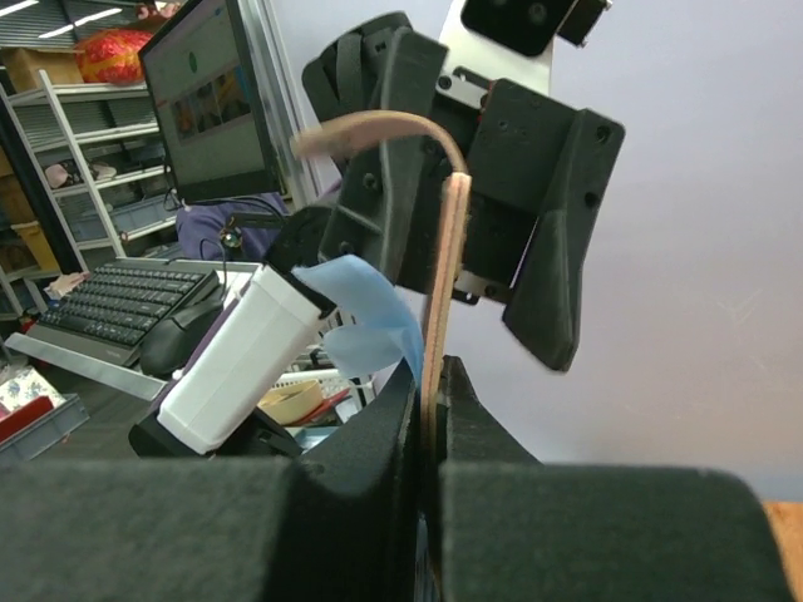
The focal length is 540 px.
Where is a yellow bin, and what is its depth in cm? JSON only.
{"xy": [30, 232], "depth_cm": 371.4}
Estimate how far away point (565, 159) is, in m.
0.227
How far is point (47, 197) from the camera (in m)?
3.579
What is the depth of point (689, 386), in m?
0.669
